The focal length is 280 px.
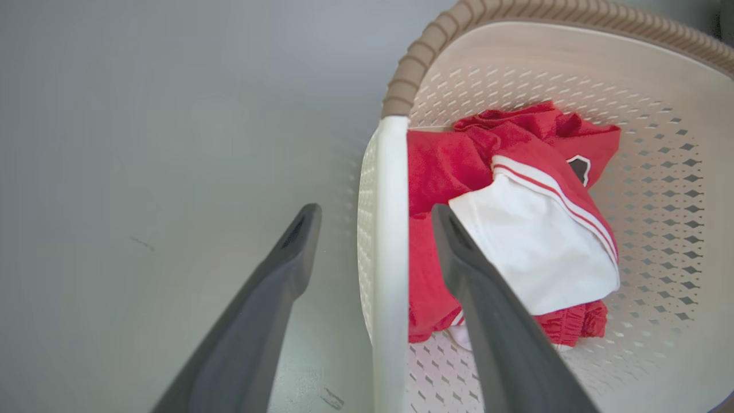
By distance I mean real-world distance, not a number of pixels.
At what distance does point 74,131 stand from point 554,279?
366mm

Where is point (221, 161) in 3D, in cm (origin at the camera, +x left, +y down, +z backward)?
(11.8, -2.9, -22.6)

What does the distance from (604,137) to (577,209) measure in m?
0.07

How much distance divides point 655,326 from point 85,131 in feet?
1.51

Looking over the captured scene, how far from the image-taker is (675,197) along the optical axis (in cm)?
20.1

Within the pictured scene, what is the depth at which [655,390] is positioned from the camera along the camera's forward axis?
16.8cm

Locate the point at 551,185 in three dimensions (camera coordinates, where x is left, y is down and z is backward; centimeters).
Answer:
(-11.6, -0.8, -17.1)

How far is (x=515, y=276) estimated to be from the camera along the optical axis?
0.18 metres

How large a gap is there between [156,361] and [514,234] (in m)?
0.28

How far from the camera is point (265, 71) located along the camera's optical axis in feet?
0.75

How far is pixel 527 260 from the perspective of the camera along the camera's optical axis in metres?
0.18

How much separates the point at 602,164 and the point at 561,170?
2.80 inches

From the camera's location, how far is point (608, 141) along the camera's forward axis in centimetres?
20.6

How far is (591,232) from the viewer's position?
0.600ft

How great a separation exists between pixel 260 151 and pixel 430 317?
17.8 centimetres

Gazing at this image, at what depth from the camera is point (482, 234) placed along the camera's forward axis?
169 millimetres

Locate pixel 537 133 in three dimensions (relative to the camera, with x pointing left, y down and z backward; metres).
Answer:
(-0.118, -0.044, -0.189)

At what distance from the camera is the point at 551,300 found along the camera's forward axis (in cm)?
19.1
